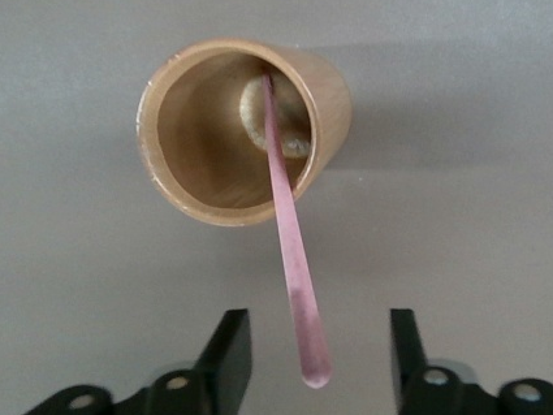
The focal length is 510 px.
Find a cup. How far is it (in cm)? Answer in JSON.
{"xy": [202, 107], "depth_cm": 24.7}
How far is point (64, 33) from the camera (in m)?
0.346
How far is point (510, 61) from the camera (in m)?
0.316
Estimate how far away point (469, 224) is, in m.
0.338
